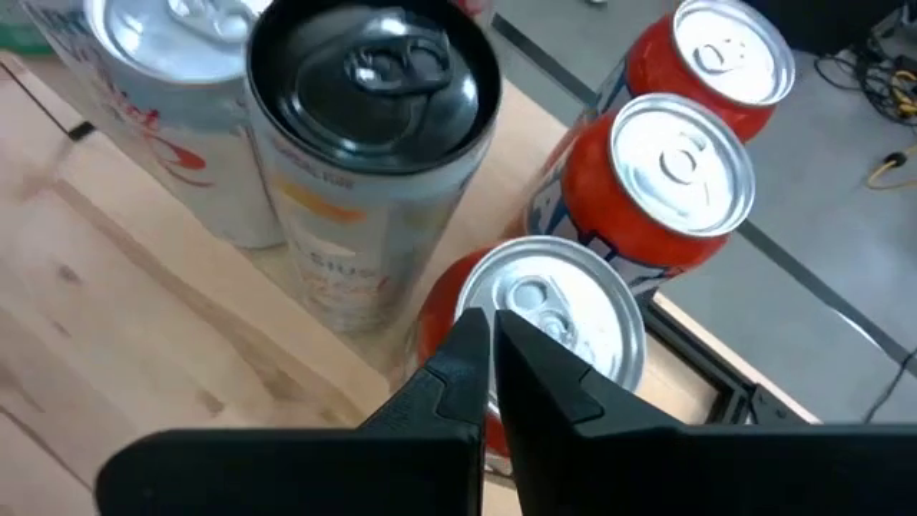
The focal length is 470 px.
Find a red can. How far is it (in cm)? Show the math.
Pixel: (645, 195)
Opposite edges: (576, 140), (720, 247)
Size in the image = sqrt((720 - 576)^2 + (247 - 140)^2) = 179 px
Real size ≈ 6.0 cm
Distance from the camera = focal length * real size / size in the image = 470 * 6.0 / 179 = 15.8 cm
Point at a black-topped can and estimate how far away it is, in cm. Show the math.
Pixel: (374, 72)
Opposite edges: (265, 166), (477, 166)
Size in the image = 477 - 265 = 212 px
Real size ≈ 4.7 cm
Distance from the camera = focal length * real size / size in the image = 470 * 4.7 / 212 = 10.4 cm
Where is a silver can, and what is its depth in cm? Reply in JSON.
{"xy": [166, 80], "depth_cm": 12.5}
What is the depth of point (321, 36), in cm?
10.1
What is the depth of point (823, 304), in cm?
156.7
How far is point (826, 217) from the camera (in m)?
1.701
